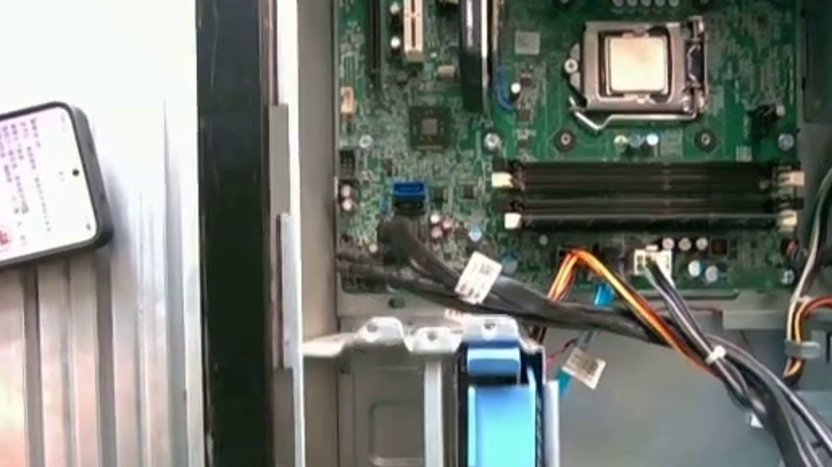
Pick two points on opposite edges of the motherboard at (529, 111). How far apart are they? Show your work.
True size ~ 24.3 cm
Opposite edges: (339, 111), (797, 111)
Size in the image = 797 - 339 = 458 px
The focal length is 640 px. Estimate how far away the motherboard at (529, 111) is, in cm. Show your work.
Depth = focal length * true size / size in the image = 640 * 24.3 / 458 = 34.0 cm
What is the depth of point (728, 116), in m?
0.338
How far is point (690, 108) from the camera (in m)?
0.335
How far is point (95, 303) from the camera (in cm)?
34.7
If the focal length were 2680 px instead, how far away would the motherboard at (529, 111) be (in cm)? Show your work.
Depth = focal length * true size / size in the image = 2680 * 24.3 / 458 = 142.2 cm
